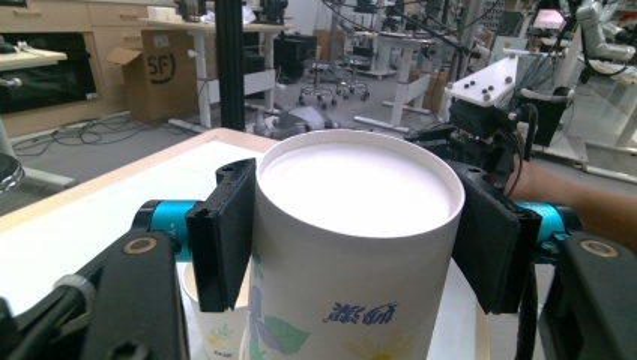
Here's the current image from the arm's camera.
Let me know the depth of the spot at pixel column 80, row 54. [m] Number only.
2.278

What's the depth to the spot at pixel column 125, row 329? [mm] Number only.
48

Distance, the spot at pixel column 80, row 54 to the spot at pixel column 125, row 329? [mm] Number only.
2918

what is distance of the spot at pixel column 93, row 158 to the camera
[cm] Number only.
188.4

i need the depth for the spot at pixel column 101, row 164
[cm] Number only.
183.1

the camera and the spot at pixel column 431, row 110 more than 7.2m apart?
no

